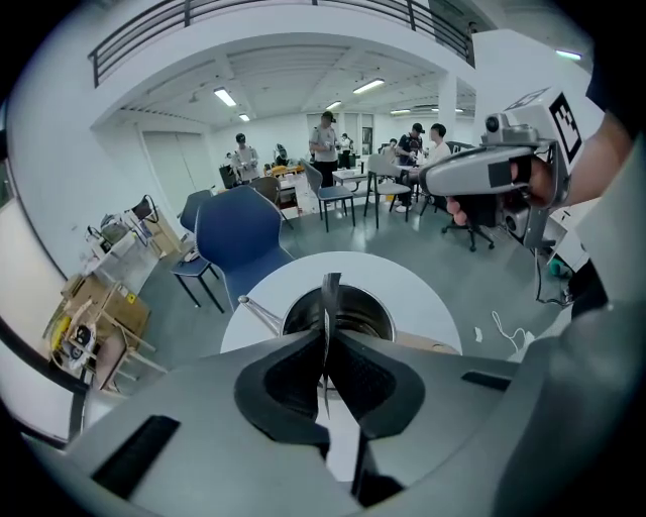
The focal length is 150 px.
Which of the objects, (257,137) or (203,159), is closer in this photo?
(203,159)

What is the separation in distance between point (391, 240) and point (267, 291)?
5.562 ft

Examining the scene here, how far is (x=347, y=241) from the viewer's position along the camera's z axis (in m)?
1.837

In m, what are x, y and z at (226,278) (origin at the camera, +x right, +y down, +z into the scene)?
(-0.571, 0.137, 0.806)

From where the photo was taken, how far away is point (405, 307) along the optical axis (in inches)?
13.36

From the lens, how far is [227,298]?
4.251 feet

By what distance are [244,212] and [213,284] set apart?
118.7 centimetres

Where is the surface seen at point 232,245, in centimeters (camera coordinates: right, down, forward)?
(-50.7, -5.1, 77.6)

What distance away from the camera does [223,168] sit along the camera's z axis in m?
6.160

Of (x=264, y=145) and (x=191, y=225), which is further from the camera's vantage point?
(x=264, y=145)

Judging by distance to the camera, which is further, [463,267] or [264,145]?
[264,145]

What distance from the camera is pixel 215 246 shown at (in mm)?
707

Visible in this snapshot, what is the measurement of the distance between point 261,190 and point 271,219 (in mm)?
1185

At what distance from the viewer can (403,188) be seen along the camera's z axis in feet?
5.603

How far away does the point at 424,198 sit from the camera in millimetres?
2652

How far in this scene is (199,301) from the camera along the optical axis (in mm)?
1291

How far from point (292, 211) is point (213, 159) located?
22.032ft
